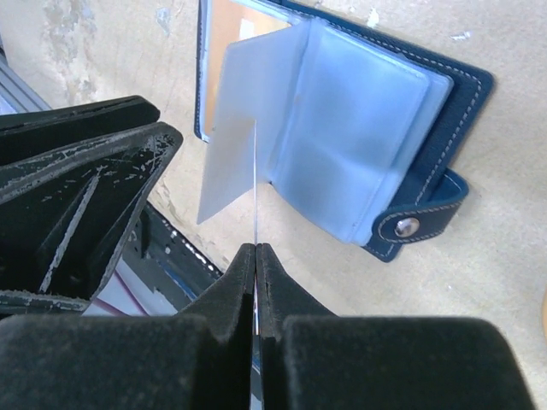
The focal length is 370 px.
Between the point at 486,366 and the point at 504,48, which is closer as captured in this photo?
the point at 486,366

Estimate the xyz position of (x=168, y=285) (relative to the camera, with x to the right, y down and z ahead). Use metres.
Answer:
(-0.114, 0.088, 0.398)

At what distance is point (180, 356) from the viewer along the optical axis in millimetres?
32

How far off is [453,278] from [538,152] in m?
0.071

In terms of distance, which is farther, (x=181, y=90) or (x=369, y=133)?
(x=181, y=90)

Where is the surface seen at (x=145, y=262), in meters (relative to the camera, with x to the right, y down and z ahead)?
(-0.145, 0.065, 0.412)

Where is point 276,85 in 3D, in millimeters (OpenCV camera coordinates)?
(1, -56, 175)

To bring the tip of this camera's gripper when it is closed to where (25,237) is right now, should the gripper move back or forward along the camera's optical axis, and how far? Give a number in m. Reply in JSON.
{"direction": "back", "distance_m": 0.018}

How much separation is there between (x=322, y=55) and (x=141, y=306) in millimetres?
427

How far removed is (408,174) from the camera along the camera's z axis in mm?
168

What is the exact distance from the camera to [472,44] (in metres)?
0.140

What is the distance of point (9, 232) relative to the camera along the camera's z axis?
0.126 metres

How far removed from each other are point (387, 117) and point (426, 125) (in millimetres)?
17

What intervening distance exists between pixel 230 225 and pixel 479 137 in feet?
0.613

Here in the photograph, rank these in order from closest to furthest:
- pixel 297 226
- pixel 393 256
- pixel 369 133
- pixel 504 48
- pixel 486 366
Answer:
pixel 486 366
pixel 504 48
pixel 369 133
pixel 393 256
pixel 297 226

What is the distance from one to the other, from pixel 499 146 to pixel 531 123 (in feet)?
0.043

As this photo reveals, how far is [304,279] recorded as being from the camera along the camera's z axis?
0.843ft

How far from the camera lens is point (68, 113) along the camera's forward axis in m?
0.147

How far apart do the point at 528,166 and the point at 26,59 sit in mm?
513

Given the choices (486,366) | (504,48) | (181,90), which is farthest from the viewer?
(181,90)

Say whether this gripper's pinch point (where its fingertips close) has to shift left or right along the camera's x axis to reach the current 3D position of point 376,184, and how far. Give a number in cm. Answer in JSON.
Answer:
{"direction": "right", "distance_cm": 5.6}

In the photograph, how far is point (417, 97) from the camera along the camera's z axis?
0.488 ft

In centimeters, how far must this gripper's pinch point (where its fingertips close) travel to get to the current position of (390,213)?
5.4

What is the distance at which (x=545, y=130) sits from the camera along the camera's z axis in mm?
135

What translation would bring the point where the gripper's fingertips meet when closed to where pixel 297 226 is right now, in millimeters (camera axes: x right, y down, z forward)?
(22, -4, 92)

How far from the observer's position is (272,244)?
10.41 inches

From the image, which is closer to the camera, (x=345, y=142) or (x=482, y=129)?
(x=482, y=129)
